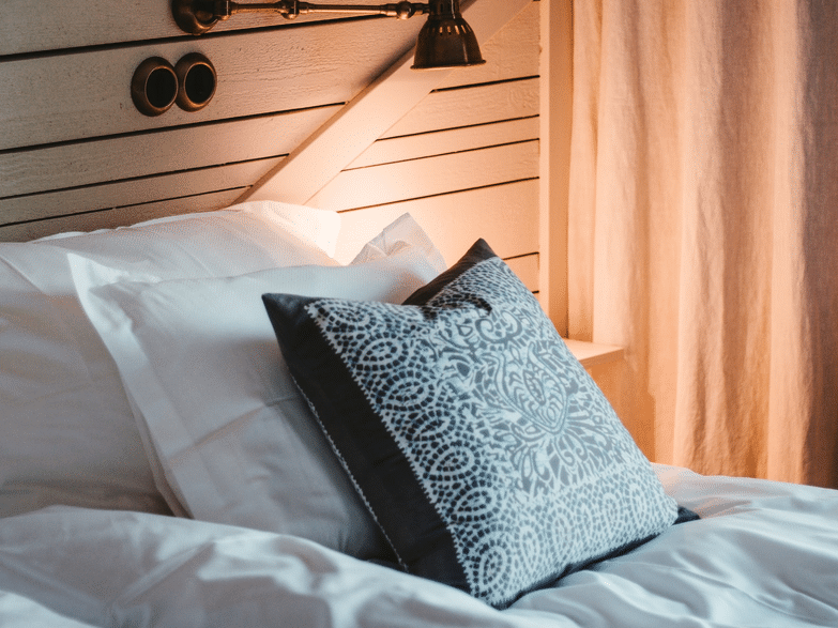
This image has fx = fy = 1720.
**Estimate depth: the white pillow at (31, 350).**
2253 millimetres

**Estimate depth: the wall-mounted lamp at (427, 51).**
2610 millimetres

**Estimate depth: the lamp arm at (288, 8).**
2638 millimetres

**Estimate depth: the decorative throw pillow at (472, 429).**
1994 millimetres

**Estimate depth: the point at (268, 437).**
2096 millimetres

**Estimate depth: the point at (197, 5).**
2622 millimetres

